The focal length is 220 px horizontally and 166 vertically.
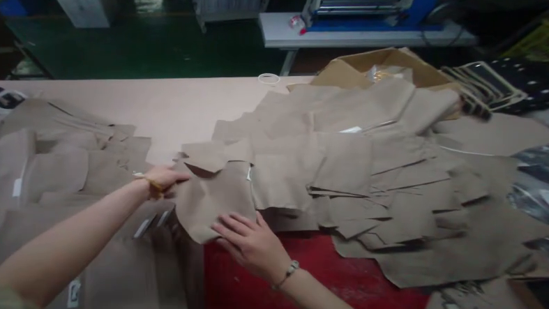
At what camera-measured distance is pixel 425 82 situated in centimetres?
98.0

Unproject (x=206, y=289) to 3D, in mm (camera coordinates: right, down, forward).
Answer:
(-138, 385, 439)

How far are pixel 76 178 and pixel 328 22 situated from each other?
1.700m

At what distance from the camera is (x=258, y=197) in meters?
0.473

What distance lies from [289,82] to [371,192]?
655mm

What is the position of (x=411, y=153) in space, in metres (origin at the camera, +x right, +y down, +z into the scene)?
(0.338, -0.002, 0.730)

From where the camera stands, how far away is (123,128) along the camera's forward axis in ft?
2.171

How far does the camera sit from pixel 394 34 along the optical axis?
5.237 ft

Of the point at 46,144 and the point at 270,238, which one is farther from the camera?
the point at 46,144

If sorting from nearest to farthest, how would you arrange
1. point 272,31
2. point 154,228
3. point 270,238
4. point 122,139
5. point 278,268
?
1. point 278,268
2. point 270,238
3. point 154,228
4. point 122,139
5. point 272,31

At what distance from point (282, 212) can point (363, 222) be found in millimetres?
181

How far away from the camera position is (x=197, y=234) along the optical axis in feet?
1.145

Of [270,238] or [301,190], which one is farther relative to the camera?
[301,190]

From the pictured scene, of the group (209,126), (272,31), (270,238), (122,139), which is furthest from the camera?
(272,31)

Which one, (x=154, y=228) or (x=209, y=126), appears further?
(x=209, y=126)

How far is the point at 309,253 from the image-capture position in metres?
0.544

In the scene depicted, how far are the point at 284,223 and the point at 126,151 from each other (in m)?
0.530

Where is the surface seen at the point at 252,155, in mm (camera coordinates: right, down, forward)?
(-60, 5, 621)

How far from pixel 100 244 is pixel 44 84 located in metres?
1.009

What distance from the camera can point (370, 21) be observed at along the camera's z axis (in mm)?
1556

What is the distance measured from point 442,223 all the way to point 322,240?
0.282m

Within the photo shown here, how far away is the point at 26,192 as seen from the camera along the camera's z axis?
381mm

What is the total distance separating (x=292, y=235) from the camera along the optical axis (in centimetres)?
55.3
